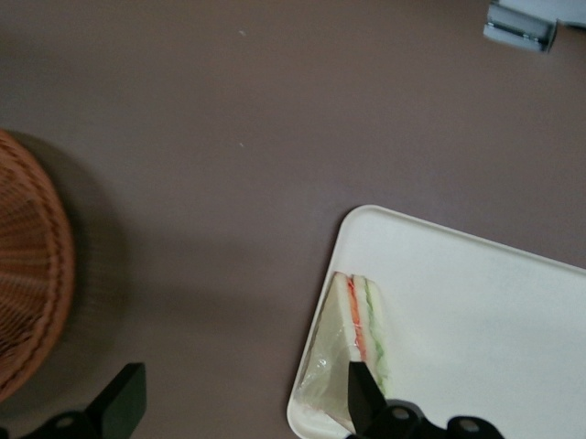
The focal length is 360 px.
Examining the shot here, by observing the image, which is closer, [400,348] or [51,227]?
[51,227]

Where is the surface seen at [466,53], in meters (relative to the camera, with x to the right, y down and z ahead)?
(0.197, -0.196, 0.406)

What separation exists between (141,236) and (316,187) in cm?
19.3

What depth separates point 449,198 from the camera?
1.321 feet

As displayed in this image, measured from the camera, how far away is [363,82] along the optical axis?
0.395 m

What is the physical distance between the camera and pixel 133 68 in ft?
1.224

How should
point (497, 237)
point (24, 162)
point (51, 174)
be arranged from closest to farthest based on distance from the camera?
point (24, 162) < point (51, 174) < point (497, 237)

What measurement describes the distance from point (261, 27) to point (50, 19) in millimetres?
217

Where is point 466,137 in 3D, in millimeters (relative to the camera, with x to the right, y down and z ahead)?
(196, -99, 405)

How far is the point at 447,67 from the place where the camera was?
40.3cm

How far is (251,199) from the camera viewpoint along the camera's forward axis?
38.4cm

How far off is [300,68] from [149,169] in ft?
0.646

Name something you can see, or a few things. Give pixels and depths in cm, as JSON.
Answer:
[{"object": "tray", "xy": [476, 321], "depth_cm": 40.2}, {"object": "sandwich", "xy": [353, 343], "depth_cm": 36.8}, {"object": "basket", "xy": [27, 274], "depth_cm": 34.9}]

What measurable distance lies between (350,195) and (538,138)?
23.5 centimetres

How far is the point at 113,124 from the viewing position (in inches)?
14.60

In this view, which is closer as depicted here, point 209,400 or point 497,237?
point 209,400

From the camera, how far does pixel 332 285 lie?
15.25 inches

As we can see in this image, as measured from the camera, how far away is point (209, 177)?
1.246 feet
